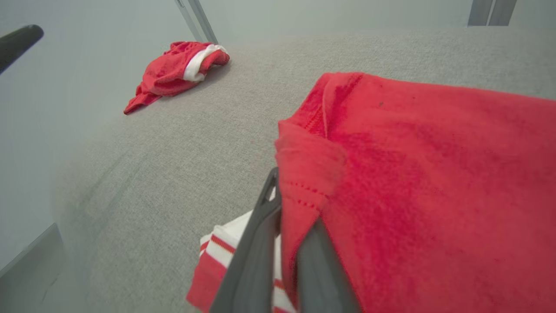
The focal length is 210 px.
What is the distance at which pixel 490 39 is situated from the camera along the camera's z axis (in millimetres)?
208

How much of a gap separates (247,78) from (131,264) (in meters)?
0.251

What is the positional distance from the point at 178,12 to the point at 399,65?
36.69 inches

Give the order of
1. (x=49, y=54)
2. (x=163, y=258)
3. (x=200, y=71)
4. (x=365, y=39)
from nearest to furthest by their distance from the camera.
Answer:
(x=163, y=258) < (x=365, y=39) < (x=200, y=71) < (x=49, y=54)

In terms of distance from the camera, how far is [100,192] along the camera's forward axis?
254 millimetres

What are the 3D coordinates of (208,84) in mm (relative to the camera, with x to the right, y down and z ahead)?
(-107, -112, 336)

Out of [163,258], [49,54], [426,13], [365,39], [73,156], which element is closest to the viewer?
[163,258]

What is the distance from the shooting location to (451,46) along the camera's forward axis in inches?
8.54

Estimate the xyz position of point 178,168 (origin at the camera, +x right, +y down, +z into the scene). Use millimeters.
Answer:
(-101, 13, 220)

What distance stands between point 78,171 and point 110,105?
576 millimetres

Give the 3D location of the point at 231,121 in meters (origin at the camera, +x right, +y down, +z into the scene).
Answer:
(-0.051, -0.039, 0.239)

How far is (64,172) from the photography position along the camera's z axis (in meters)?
0.339

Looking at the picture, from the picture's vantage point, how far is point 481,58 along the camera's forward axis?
0.618ft

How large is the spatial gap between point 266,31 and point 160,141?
71.2 cm

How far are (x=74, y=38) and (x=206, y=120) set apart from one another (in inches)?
28.89

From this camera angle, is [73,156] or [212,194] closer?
[212,194]

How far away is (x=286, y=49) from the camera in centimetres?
34.6

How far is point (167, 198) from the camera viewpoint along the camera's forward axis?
19.9cm

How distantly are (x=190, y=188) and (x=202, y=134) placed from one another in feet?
0.231

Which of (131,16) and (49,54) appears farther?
(131,16)

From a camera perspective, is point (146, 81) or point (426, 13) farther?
point (426, 13)

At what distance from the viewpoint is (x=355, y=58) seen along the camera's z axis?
249 millimetres

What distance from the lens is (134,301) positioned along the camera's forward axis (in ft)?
0.501
